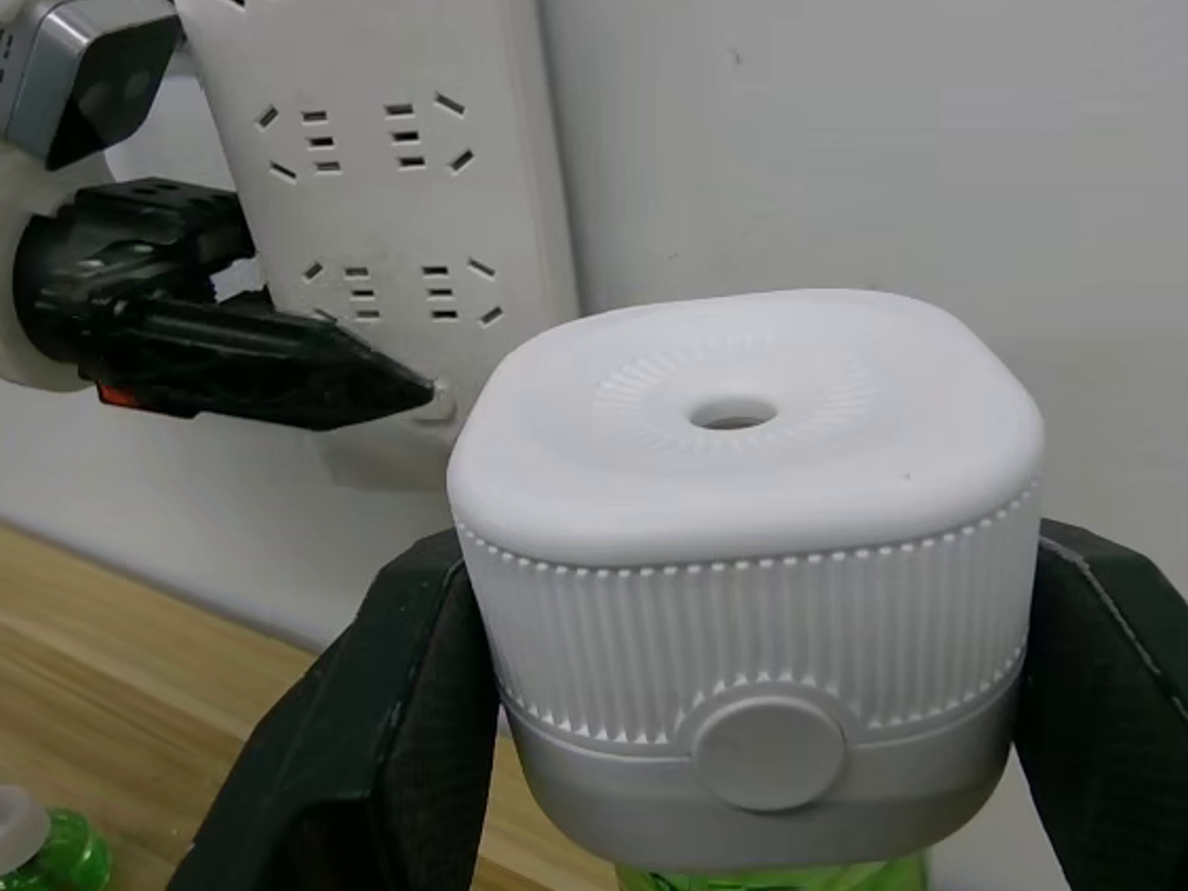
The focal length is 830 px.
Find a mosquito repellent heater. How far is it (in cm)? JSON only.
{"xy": [750, 580], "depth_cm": 6.5}
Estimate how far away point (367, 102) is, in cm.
22.1
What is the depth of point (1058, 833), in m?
0.075
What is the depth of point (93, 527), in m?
0.520
